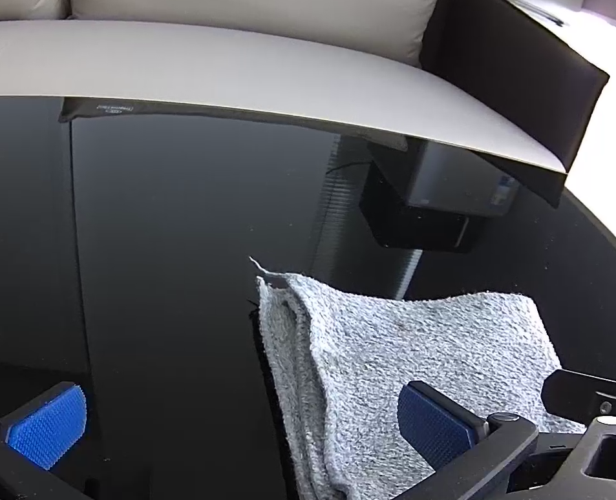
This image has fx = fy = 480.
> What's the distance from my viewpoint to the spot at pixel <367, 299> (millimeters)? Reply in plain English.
Measured from the camera, the spot at pixel <367, 299> is 251mm away.
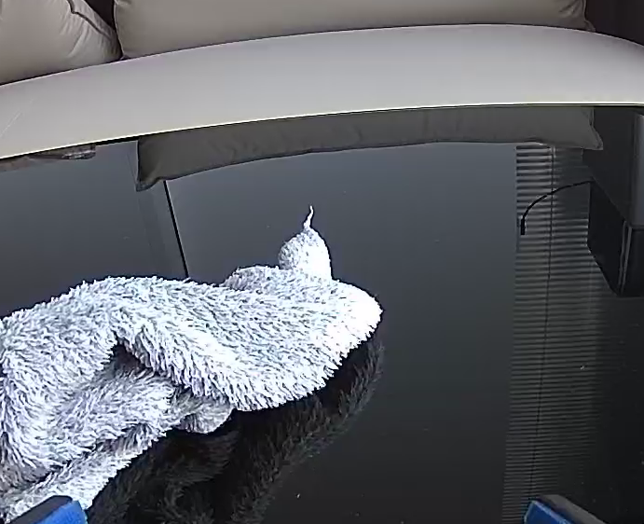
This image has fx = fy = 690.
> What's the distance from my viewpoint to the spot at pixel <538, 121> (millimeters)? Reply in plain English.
Measured from the camera, the spot at pixel <538, 121> is 519mm away.
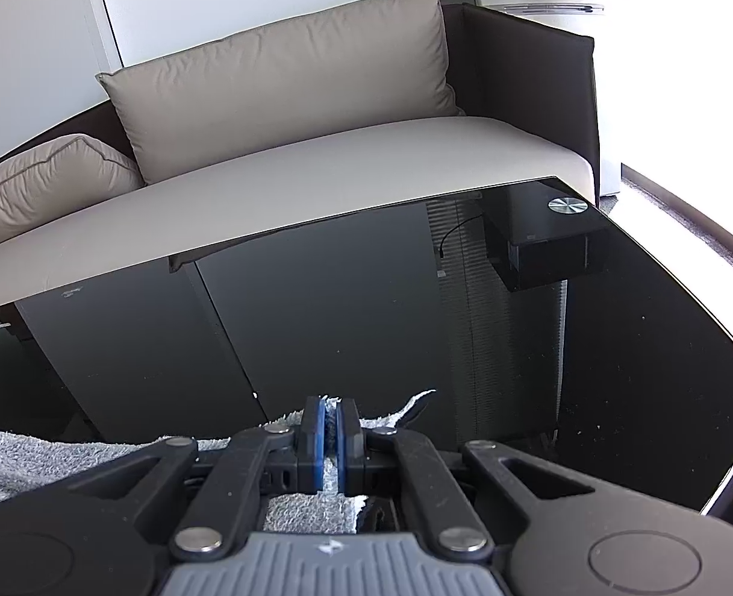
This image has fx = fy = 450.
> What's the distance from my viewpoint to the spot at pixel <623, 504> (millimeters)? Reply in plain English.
Measured from the camera, the spot at pixel <623, 504> is 59mm away.
